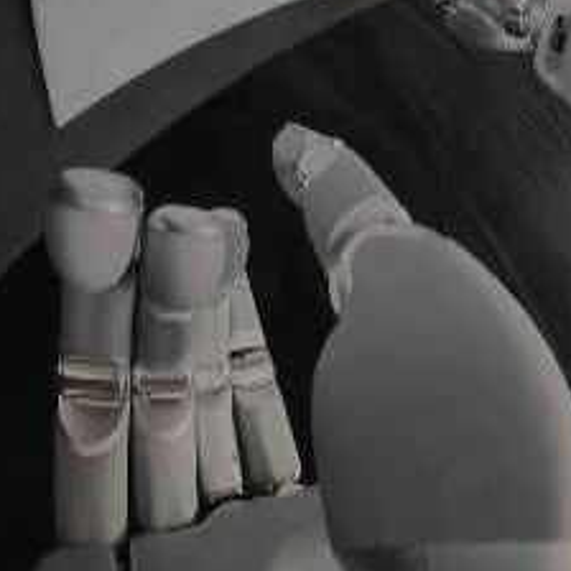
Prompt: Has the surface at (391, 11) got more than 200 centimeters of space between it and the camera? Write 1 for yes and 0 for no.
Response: 0

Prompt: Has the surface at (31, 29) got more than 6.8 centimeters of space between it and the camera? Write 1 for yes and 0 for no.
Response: 1

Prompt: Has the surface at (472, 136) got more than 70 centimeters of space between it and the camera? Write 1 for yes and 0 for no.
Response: 1

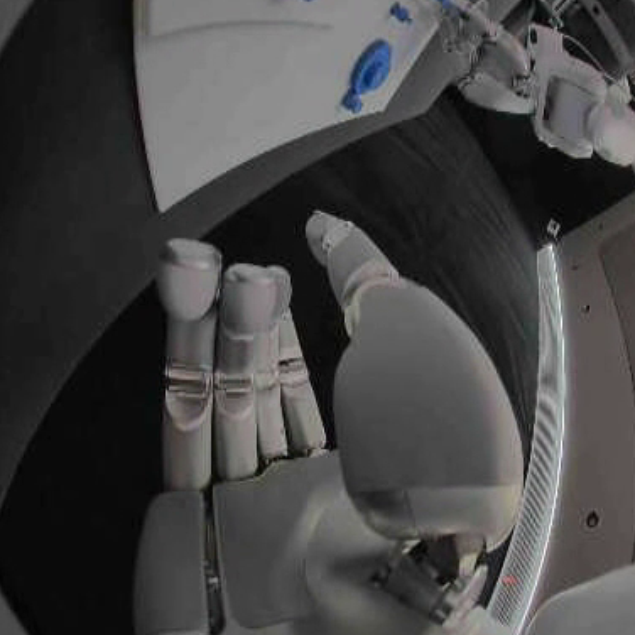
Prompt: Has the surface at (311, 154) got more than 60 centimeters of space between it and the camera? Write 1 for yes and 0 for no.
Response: 0

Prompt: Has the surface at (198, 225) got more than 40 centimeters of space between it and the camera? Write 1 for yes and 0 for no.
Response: 0

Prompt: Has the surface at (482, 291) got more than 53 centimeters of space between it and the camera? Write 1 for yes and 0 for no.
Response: 1

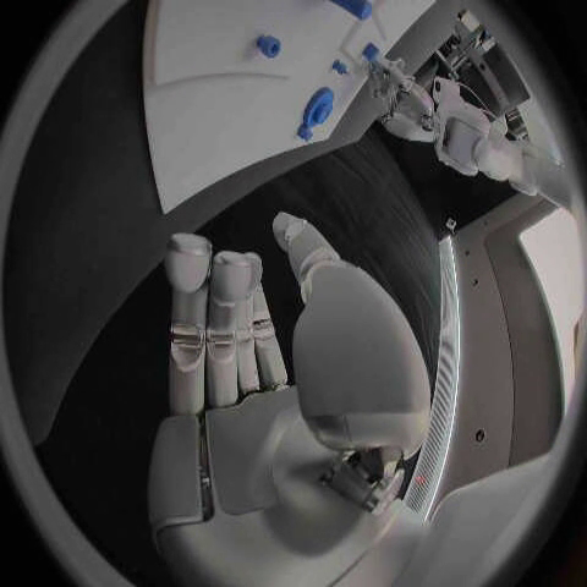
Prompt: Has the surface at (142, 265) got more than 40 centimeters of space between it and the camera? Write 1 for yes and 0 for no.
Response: 0

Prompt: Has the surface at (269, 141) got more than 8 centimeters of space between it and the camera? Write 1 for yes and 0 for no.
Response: 1

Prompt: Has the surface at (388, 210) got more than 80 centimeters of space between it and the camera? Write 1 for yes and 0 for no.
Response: 1

